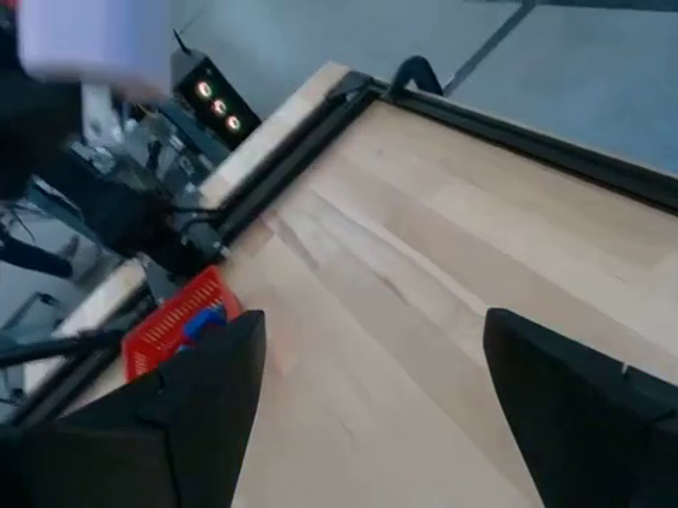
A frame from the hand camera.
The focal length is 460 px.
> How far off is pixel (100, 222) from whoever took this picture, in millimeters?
539 millimeters
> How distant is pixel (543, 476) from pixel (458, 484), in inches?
11.6 inches
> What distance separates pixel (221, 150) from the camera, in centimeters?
258.2 centimeters
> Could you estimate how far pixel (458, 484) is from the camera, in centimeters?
34.1 centimeters
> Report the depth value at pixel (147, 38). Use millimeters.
110 millimeters
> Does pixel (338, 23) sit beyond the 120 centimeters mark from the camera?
Yes
